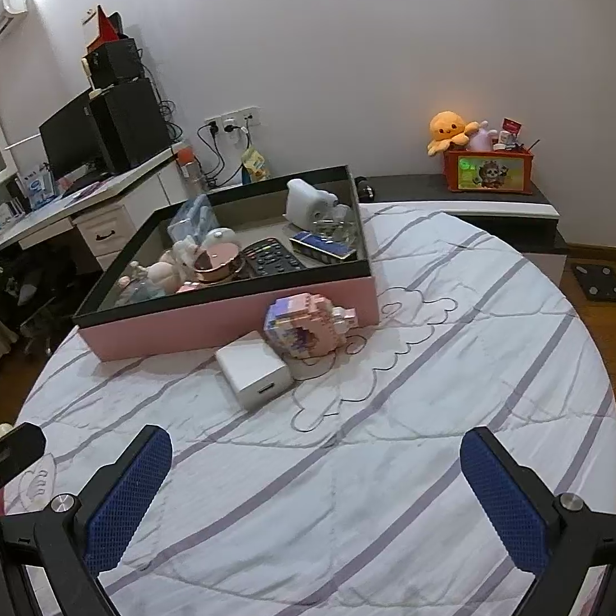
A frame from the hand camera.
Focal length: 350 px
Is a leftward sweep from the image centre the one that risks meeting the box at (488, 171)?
no
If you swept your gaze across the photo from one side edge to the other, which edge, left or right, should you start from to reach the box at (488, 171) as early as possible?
right
